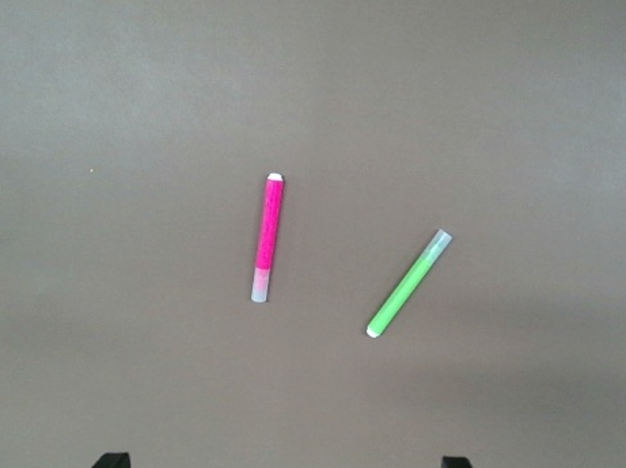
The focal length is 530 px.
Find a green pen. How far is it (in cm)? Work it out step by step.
Pixel: (406, 282)
Opposite edges: (369, 336), (447, 232)
Apparent size = √((447 - 369)² + (336 - 232)²) = 130 px
True size ≈ 13.6 cm
Depth = focal length × true size / apparent size = 530 × 13.6 / 130 = 55.4 cm
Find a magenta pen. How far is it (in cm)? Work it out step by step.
Pixel: (268, 239)
Opposite edges: (258, 301), (276, 172)
Apparent size = √((276 - 258)² + (301 - 172)²) = 130 px
True size ≈ 13.5 cm
Depth = focal length × true size / apparent size = 530 × 13.5 / 130 = 55.0 cm
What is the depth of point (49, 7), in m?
0.501
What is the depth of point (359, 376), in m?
0.579
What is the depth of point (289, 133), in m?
0.522
